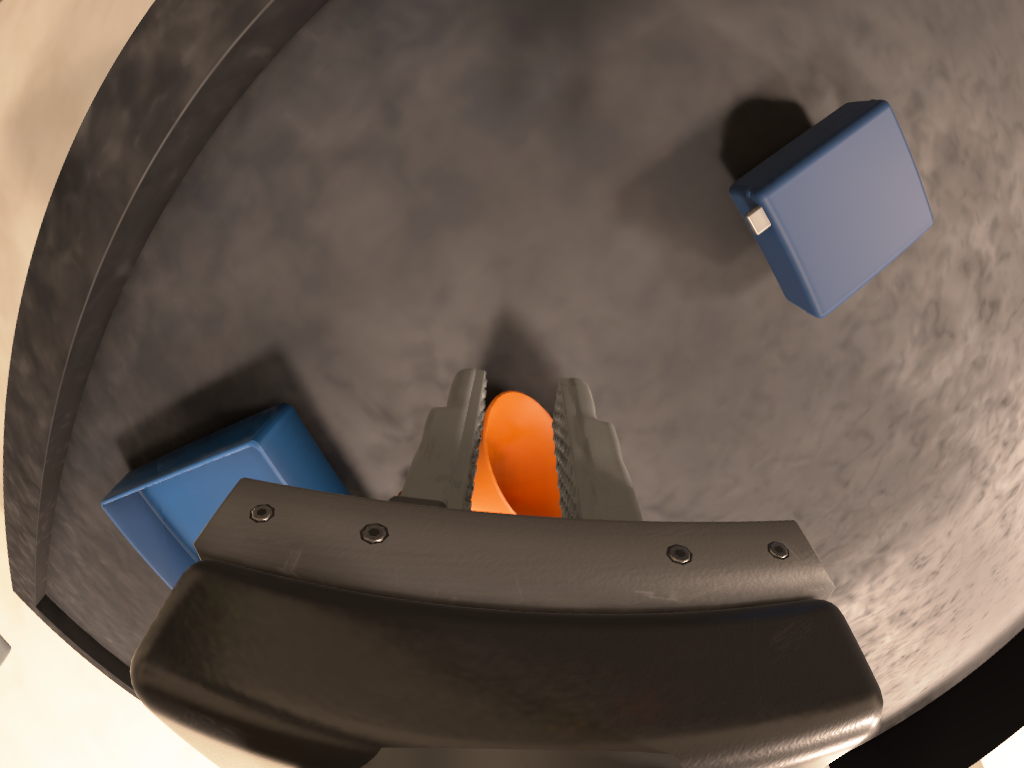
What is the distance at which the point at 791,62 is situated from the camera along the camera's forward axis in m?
0.210

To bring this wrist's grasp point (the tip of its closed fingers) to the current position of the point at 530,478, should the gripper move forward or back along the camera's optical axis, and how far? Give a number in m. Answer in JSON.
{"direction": "forward", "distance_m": 0.167}

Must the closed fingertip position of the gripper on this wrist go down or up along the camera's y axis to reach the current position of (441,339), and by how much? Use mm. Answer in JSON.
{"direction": "up", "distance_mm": 35}

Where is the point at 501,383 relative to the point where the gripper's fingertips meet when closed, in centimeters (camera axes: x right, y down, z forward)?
(-1.0, -0.5, 15.8)

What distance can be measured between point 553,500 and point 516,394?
8.0 centimetres

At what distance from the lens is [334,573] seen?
60 millimetres

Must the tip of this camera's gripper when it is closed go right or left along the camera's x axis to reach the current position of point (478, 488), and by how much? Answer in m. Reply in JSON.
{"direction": "left", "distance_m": 0.023}

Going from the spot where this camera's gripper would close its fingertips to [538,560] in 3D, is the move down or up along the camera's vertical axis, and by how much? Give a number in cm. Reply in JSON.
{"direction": "down", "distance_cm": 2.2}

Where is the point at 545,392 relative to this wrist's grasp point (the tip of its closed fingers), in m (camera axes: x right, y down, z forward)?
(0.021, 0.001, 0.160)

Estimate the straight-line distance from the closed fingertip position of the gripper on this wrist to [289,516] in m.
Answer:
0.105

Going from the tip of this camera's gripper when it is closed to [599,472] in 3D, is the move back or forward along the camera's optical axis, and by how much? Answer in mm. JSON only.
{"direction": "back", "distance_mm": 55}

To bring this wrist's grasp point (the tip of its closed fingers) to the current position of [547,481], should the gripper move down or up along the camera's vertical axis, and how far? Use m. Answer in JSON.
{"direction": "down", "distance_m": 0.066}

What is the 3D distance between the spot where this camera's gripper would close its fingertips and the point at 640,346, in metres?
0.170

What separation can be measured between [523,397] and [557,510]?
3.22 inches

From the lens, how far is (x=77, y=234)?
8.63 inches

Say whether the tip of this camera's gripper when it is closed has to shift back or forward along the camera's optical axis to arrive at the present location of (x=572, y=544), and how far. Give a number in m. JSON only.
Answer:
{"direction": "back", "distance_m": 0.093}

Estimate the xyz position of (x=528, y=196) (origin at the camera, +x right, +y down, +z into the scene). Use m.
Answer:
(0.010, -0.115, 0.264)

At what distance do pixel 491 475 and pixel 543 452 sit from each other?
88 mm

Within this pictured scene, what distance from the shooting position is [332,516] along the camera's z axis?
0.070 m

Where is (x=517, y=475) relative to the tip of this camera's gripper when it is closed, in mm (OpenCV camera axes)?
(1, 63, 170)
